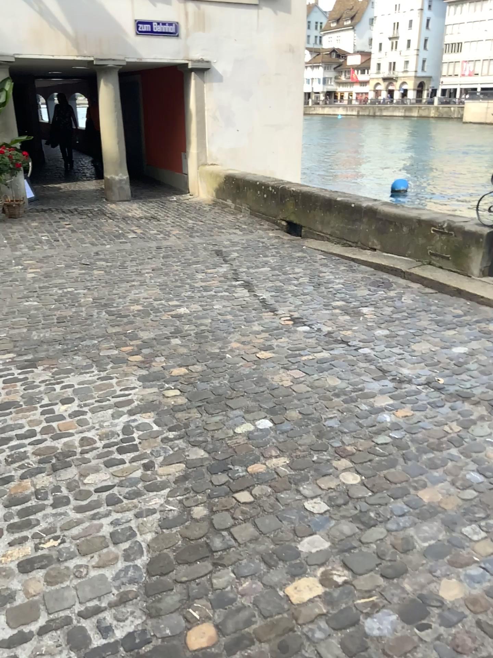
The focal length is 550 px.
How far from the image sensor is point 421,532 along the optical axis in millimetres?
2070

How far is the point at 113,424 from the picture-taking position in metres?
2.74

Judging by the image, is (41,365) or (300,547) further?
(41,365)

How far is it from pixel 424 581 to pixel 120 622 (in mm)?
1000

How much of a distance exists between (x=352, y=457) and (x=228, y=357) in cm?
123

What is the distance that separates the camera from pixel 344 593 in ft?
5.87

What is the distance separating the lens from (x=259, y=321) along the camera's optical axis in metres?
4.15

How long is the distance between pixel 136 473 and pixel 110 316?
6.43ft

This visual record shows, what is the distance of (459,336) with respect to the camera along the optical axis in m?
3.93

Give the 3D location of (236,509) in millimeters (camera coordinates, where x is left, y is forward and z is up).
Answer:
(37, 2180, -745)

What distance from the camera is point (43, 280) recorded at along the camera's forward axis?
16.2 feet

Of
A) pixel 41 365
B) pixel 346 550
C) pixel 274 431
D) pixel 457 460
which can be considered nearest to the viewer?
pixel 346 550

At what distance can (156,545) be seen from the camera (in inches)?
78.3

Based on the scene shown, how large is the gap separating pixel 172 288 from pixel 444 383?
2.51 meters

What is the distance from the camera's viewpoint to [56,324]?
3955 mm

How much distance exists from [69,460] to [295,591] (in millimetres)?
1177

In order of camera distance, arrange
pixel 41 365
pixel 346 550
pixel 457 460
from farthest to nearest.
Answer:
1. pixel 41 365
2. pixel 457 460
3. pixel 346 550

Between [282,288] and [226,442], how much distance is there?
8.37 ft

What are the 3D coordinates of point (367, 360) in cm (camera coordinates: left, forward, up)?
(-79, 354, -25)

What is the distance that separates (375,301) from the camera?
184 inches

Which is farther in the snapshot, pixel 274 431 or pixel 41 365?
pixel 41 365

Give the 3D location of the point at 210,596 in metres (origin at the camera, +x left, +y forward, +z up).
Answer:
(0.11, 1.78, -0.89)

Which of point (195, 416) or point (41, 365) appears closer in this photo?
point (195, 416)
